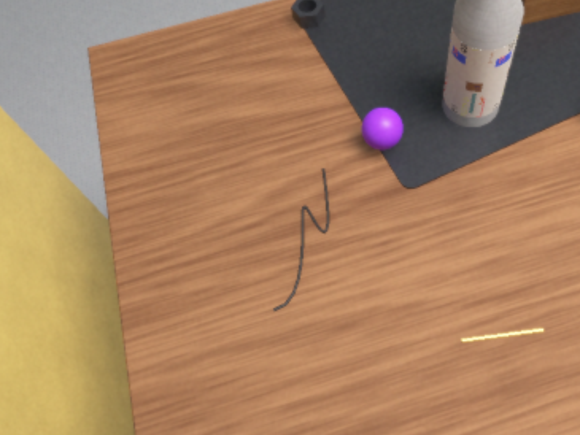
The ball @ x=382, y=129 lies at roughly 51.6 centimeters from the camera.
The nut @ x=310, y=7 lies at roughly 64.9 centimeters from the camera.
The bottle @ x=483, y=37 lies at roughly 44.5 centimeters from the camera.
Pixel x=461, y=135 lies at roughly 54.1 centimeters from the camera.
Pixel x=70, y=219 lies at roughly 83.8 centimeters from the camera.
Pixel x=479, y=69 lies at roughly 47.5 centimeters from the camera.
